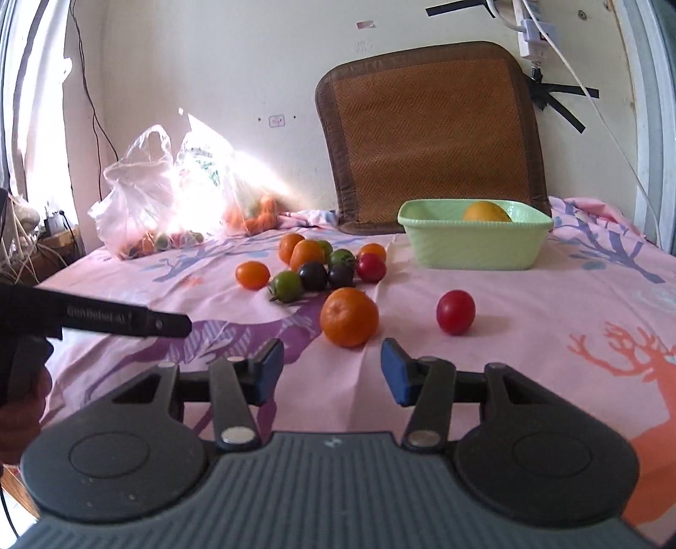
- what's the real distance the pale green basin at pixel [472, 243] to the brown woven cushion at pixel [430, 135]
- Around 29 centimeters.
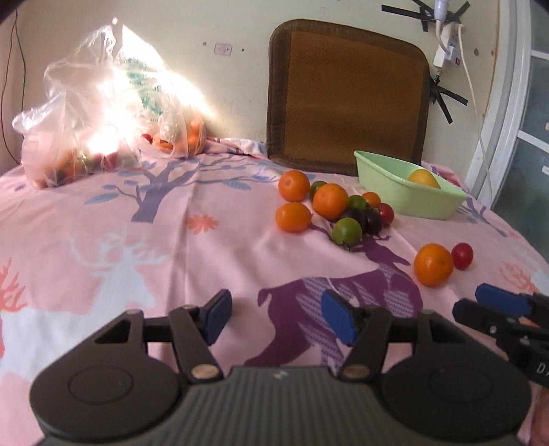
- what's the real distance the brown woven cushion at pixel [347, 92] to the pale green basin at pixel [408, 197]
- Around 29 centimeters.
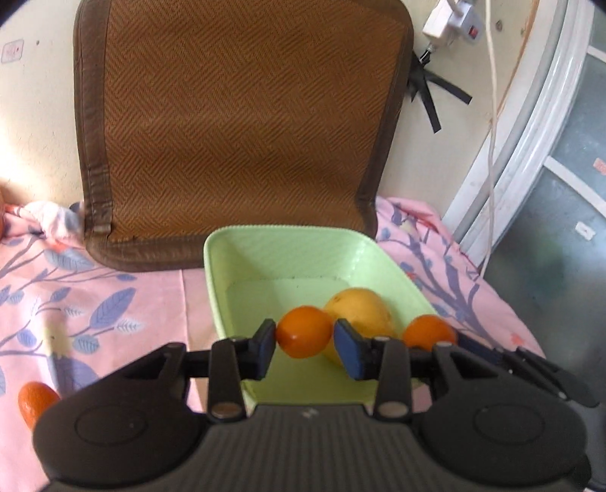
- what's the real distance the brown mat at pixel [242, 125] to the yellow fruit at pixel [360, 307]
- Around 22 centimeters.
